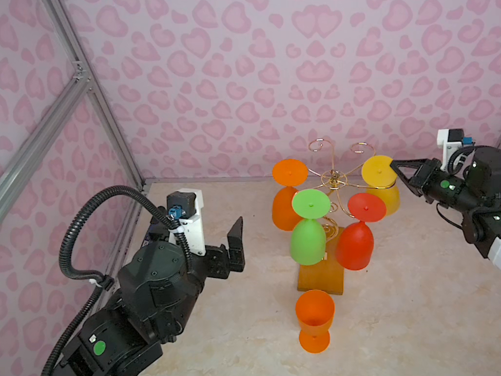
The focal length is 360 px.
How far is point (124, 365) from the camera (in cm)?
40.0
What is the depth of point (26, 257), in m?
0.78
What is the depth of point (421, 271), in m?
1.01
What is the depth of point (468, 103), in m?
1.05
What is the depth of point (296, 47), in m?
0.93
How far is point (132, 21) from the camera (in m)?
0.87
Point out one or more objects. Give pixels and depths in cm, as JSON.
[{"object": "wooden rack base", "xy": [325, 274], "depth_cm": 98.3}]
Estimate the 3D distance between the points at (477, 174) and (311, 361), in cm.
55.4
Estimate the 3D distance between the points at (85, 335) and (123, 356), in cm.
5.7
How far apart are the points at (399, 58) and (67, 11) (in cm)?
81.2
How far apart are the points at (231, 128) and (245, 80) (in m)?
0.17
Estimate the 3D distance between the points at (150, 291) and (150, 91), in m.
0.78
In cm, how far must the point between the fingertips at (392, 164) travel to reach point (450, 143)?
11.8
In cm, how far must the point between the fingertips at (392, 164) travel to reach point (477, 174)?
19.2
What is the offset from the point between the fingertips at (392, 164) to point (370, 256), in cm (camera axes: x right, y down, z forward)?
-3.9, 19.9, 4.0
